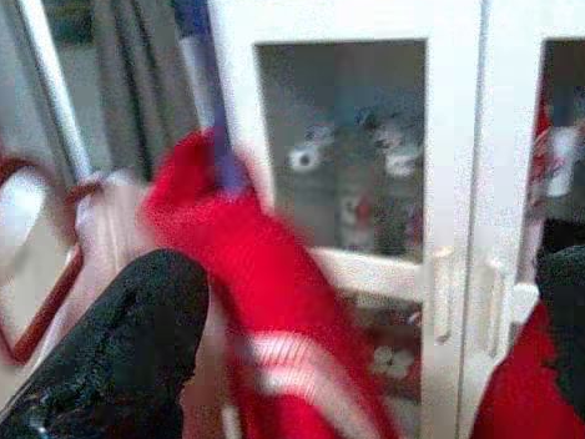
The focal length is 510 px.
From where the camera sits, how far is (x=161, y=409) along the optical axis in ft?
0.242

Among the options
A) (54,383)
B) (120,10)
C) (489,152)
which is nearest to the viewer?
(54,383)

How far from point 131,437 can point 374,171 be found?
29.85 inches

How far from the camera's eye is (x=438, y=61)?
56.6 centimetres

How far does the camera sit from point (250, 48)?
2.307 ft

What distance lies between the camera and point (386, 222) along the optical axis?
798 mm

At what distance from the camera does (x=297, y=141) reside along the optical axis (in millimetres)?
824

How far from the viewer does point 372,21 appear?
0.586 m

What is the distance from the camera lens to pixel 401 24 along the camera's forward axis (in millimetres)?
569

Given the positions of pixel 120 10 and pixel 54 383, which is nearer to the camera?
pixel 54 383

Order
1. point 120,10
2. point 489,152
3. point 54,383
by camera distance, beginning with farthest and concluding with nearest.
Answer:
point 120,10, point 489,152, point 54,383

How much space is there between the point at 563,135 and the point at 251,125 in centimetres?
43.4

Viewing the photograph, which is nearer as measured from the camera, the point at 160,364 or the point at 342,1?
the point at 160,364

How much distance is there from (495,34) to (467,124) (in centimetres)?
10.6

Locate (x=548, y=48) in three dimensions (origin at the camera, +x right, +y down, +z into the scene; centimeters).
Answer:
(26.8, -18.0, 50.4)

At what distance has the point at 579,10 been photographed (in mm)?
472

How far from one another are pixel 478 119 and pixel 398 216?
238 millimetres

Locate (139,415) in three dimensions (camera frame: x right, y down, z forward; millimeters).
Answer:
(-20, 26, 69)

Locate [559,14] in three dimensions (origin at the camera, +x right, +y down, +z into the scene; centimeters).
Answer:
(26.9, -20.7, 48.3)

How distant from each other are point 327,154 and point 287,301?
73.8 centimetres

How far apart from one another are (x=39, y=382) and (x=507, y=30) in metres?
0.564

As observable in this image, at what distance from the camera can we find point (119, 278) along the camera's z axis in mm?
86

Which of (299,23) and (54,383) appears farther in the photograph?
(299,23)
